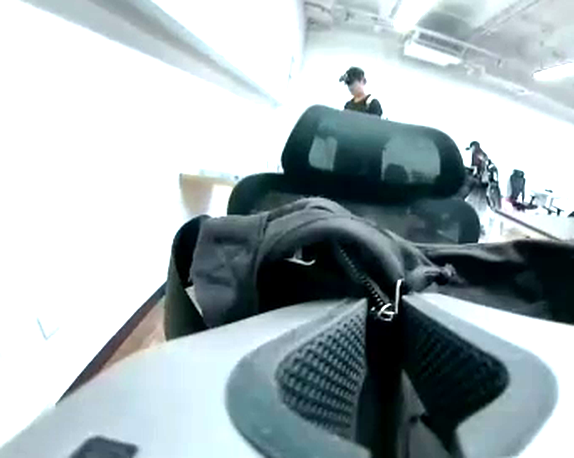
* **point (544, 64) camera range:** 2.29 m.
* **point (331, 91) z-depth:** 3.72 m.
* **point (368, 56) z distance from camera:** 3.39 m.
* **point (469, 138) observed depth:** 3.52 m.
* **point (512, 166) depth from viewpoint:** 3.50 m.
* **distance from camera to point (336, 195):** 0.46 m.
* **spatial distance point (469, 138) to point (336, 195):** 4.62 m.
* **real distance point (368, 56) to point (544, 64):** 3.45 m.
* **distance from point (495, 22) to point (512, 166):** 2.91 m.
